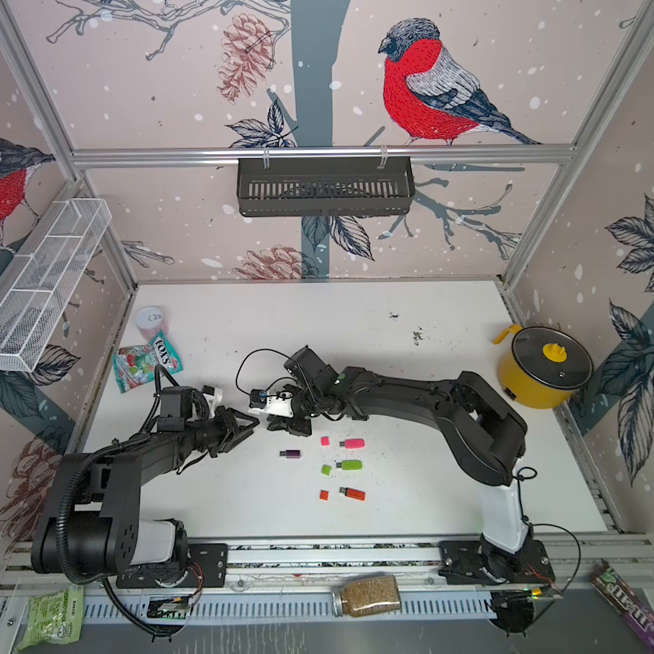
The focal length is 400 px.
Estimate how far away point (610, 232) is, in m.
0.833
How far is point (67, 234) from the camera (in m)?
0.898
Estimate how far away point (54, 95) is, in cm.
85.0
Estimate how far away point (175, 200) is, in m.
1.066
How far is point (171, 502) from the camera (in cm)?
82.2
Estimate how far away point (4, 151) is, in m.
0.772
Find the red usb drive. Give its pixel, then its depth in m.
(345, 490), 0.833 m
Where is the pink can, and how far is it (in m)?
(151, 321), 1.075 m
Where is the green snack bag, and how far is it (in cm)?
(57, 617), 68.7 cm
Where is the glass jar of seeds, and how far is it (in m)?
(367, 595), 0.677 m
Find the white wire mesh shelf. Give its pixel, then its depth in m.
(38, 283), 0.800 m
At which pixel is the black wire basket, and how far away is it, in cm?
(309, 186), 108.1 cm
